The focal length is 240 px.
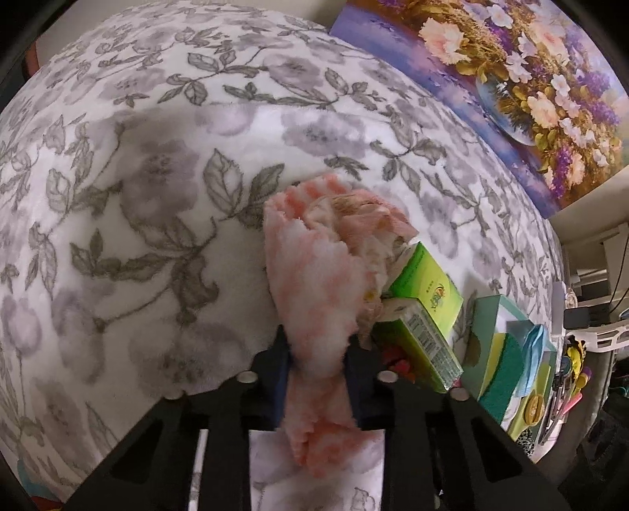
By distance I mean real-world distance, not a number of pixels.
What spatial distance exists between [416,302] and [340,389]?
2.41 inches

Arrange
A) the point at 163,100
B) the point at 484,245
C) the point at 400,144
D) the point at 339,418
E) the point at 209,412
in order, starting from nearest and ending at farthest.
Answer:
the point at 209,412 → the point at 339,418 → the point at 163,100 → the point at 400,144 → the point at 484,245

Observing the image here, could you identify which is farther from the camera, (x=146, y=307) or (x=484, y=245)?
(x=484, y=245)

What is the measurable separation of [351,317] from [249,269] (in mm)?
67

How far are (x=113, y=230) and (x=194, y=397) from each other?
117 millimetres

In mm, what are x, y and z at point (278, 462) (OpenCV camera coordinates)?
(-22, 123, 118)

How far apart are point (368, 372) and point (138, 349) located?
12.4 cm

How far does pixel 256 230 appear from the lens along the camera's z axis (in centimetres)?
14.4

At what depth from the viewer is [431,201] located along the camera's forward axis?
20.3cm

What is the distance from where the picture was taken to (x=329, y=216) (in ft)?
0.414

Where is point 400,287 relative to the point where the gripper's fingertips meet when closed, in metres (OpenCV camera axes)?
(0.055, -0.024, 0.014)

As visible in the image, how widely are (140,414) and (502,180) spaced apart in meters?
0.517

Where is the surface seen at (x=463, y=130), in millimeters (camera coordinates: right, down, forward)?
(234, -218, 276)

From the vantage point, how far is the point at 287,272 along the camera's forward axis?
0.110 metres

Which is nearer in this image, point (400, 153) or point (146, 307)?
point (146, 307)

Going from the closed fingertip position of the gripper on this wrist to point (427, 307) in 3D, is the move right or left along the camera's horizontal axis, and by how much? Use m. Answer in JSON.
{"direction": "right", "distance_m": 0.076}

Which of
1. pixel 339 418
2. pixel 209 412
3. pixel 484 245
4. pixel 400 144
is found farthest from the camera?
pixel 484 245

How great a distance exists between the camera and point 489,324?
170mm

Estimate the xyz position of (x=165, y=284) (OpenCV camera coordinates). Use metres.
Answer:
(-0.085, 0.008, 0.120)

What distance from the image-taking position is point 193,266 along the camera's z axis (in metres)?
0.128

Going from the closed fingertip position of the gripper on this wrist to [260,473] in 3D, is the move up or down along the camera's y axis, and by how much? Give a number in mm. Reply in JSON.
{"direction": "down", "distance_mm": 97}

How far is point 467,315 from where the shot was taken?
195 millimetres

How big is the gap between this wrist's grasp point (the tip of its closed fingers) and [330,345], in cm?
3.1

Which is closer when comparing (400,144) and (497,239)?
(400,144)

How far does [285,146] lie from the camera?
0.163 meters

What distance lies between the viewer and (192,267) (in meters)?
0.127

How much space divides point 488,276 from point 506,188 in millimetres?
202
